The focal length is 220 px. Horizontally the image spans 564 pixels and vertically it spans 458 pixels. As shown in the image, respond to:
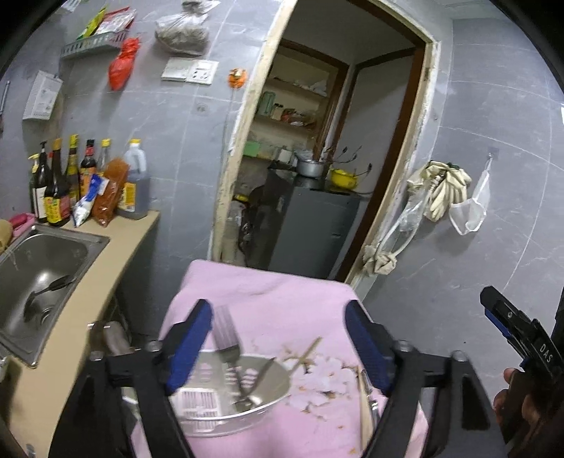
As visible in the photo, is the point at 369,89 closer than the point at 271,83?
Yes

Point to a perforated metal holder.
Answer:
(230, 395)

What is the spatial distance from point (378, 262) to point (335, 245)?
1.782ft

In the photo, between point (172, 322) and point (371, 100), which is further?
point (371, 100)

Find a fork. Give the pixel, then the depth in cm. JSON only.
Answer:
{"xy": [228, 339], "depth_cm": 20.0}

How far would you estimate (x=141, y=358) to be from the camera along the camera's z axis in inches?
2.44

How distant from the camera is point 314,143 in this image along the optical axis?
1.886m

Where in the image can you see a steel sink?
(45,279)

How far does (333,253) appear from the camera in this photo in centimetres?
144.3

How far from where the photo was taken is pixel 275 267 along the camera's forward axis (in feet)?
4.506

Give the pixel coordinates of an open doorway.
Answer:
[318,159]

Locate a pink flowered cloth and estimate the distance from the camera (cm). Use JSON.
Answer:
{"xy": [282, 300], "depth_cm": 48.6}

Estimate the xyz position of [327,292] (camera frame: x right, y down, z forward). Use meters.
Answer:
(0.133, 0.127, 0.571)

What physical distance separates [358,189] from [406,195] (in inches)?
21.11

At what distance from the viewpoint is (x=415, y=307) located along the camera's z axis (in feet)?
2.602

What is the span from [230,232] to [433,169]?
1482 mm

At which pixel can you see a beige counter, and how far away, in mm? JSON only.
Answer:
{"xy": [115, 258], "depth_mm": 411}

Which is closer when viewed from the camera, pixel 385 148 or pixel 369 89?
pixel 385 148

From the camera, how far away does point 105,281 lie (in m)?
0.342

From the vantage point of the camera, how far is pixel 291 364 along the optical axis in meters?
0.337

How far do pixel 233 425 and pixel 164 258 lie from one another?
0.738 m

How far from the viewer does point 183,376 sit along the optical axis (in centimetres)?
6.7

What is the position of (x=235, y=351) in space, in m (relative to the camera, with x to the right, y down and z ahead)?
(-0.044, 0.109, 0.202)
